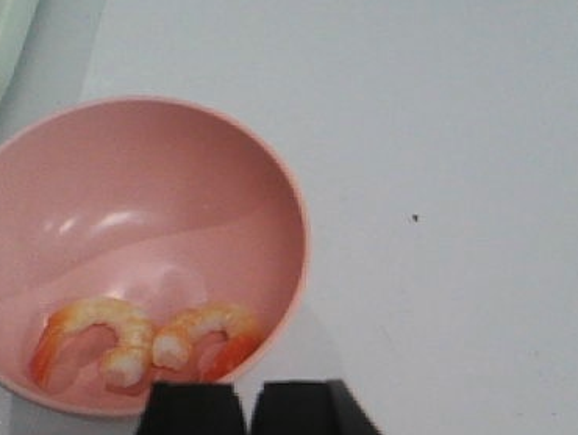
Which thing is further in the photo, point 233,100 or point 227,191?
point 233,100

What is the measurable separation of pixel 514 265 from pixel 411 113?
0.095 metres

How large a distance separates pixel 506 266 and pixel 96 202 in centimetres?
18.3

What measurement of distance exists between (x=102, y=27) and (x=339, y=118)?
0.457 ft

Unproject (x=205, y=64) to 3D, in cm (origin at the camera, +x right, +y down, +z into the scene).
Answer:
(-4.4, -8.0, 40.2)

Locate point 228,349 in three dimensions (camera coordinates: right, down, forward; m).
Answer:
(-0.023, 0.051, 0.292)

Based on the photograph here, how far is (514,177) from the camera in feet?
1.222

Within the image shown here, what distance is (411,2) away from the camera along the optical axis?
1.429 ft

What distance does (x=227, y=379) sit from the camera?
0.843 ft

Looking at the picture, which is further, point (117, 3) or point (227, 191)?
point (117, 3)

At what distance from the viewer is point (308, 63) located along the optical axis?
407 mm

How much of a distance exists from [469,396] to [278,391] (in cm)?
22.1

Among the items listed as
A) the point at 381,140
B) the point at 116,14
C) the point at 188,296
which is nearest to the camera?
the point at 188,296

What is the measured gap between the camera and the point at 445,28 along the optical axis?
0.426 metres

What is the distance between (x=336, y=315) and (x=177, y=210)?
0.274 ft

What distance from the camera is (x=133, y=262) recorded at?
0.329m

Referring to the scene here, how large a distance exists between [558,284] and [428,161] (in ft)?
0.268

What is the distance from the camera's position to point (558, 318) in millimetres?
333

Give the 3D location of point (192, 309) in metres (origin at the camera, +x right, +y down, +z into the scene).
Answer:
(-0.040, 0.038, 0.313)

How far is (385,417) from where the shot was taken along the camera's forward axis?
0.304 m

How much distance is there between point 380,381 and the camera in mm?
312

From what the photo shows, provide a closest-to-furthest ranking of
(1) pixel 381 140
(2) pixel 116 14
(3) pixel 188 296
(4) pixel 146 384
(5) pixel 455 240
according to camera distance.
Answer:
(4) pixel 146 384
(3) pixel 188 296
(5) pixel 455 240
(1) pixel 381 140
(2) pixel 116 14

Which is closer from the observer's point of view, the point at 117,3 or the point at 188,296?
the point at 188,296
